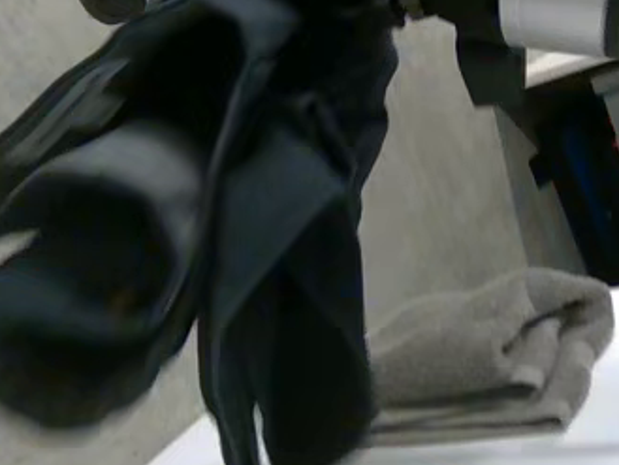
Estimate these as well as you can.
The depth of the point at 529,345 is 23 inches.
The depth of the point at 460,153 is 60 inches.
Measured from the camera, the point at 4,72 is 30 inches away.
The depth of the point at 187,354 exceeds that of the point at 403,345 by 10 inches.
